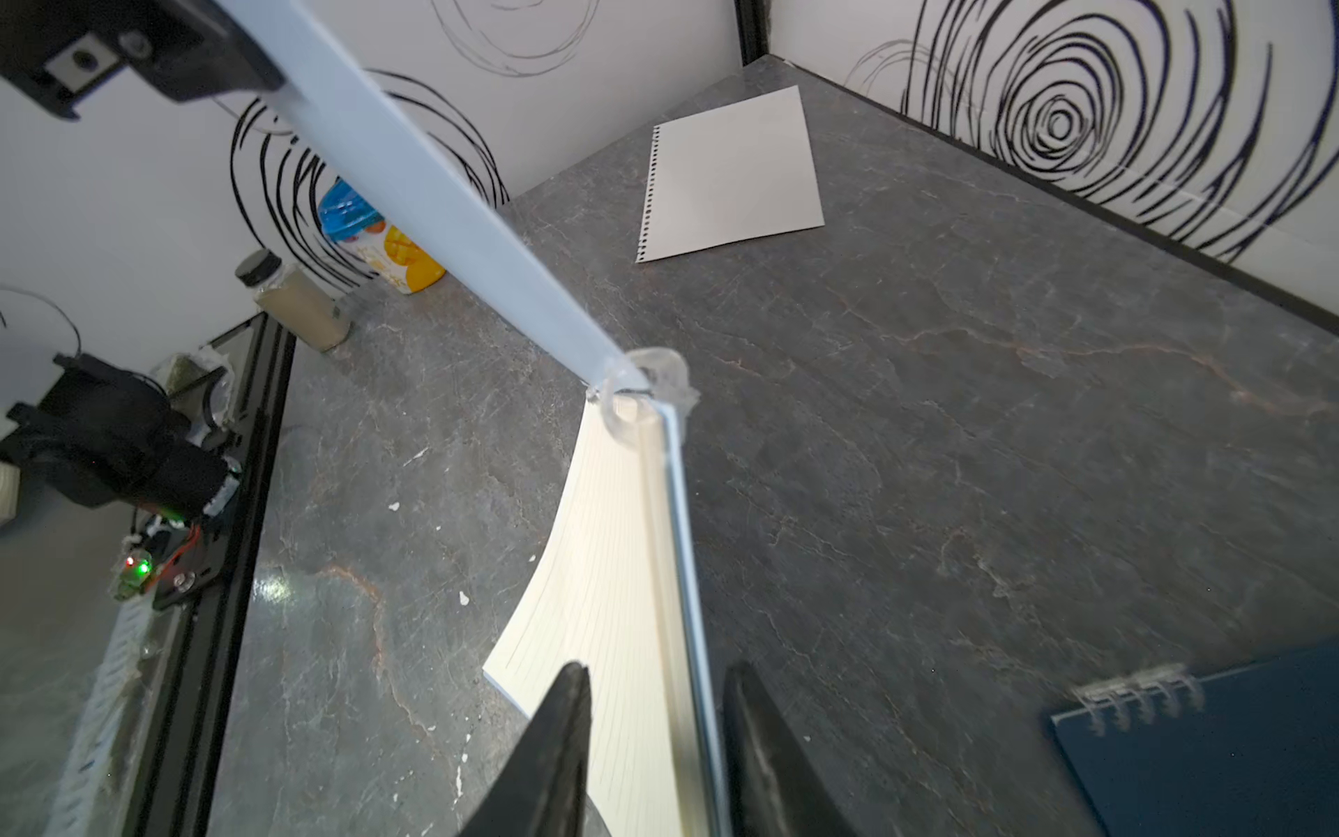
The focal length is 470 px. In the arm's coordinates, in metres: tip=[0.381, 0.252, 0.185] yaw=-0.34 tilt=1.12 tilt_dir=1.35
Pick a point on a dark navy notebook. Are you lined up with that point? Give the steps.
Dark navy notebook: pixel (1211, 754)
Spot straight below the gripper: (739, 749)
Offset right in the picture ≈ 0.185 m
Offset up in the picture ≈ -0.004 m
Picture right, in the arm's axes = (cos(yaw), sin(yaw)) = (cos(-0.34), sin(-0.34)) = (0.943, -0.333)
Picture up, in the arm's axes = (-sin(yaw), cos(yaw)) = (0.333, 0.943)
Move = offset right × picture right + offset up × picture up = 0.185 × (0.943, -0.333) + (-0.004) × (0.333, 0.943) = (0.173, -0.065) m
Target = tip + move = (0.381, 0.252) + (0.173, -0.065) = (0.554, 0.187) m
Length of the move = √(0.173² + (-0.065)²) = 0.185 m
Lined up (within 0.02 m)? 0.185 ≥ 0.02, so no
